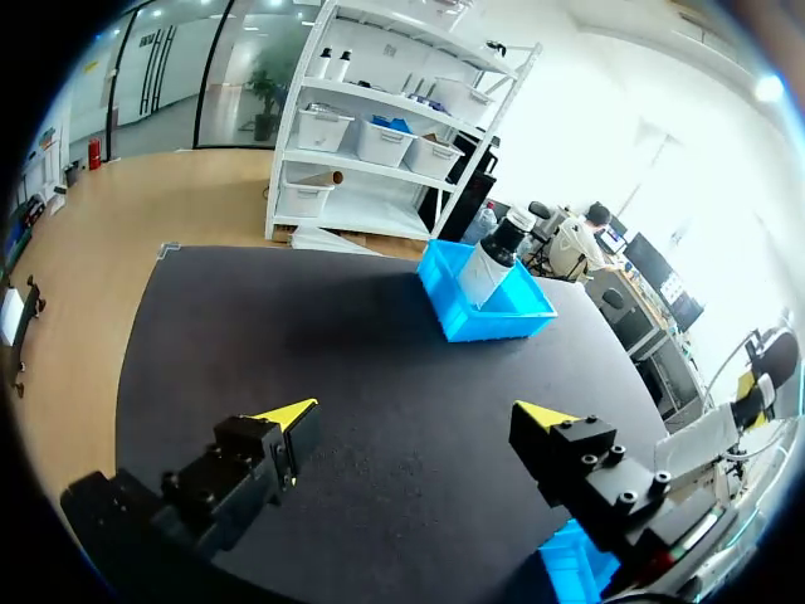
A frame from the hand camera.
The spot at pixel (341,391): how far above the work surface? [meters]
0.000
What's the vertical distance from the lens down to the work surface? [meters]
0.275
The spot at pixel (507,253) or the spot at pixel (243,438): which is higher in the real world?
spot at pixel (243,438)
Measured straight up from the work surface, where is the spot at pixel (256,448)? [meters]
0.195
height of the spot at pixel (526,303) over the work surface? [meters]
0.035
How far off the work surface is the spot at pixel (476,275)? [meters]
0.088
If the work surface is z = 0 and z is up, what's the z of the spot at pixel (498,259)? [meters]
0.129
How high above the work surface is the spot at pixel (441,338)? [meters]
0.000
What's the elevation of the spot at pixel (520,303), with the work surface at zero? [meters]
0.023
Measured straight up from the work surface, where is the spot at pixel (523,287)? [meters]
0.048
